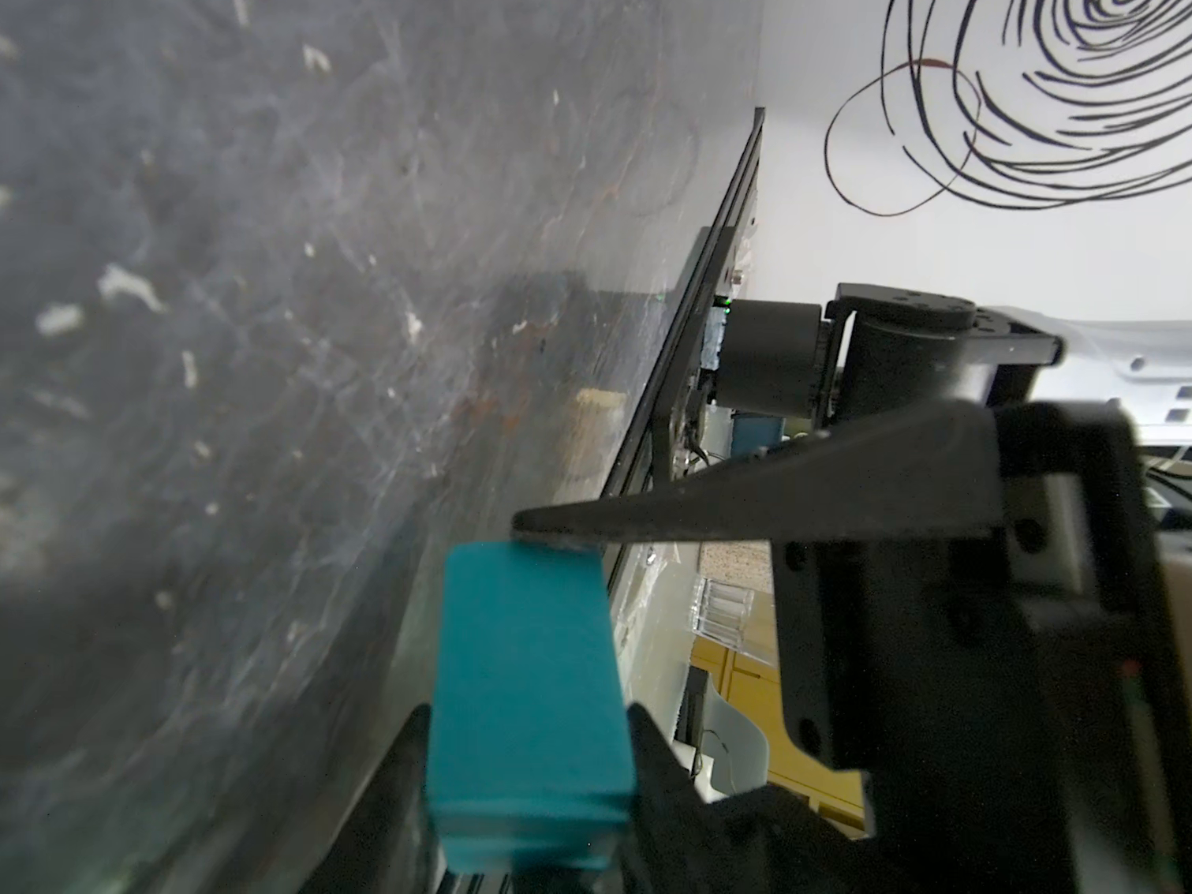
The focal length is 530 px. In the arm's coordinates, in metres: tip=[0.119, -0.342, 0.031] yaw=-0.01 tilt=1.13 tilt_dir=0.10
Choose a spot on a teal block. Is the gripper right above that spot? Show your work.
Teal block: at (528, 684)
Where the gripper would land: (417, 679)
Gap right in the picture: about -0.006 m (measured in the arm's xy plane; from this camera angle, the point appears right of the landing spot)
Gap up in the picture: about 0.016 m
Picture right, in the arm's axes = (cos(yaw), sin(yaw)) = (cos(-0.01), sin(-0.01)) = (1.000, -0.010)
Picture up, in the arm's axes = (-sin(yaw), cos(yaw)) = (0.010, 1.000)
Move = gap right * picture right + gap up * picture up = -0.006 * (1.000, -0.010) + 0.016 * (0.010, 1.000) = (-0.006, 0.016) m
Goal = tip + move = (0.119, -0.342) + (-0.006, 0.016) = (0.113, -0.326) m
Length of the move = sqrt((-0.006)^2 + 0.016^2) = 0.017 m
Lined up (within 0.02 m)? 0.017 < 0.02, so yes
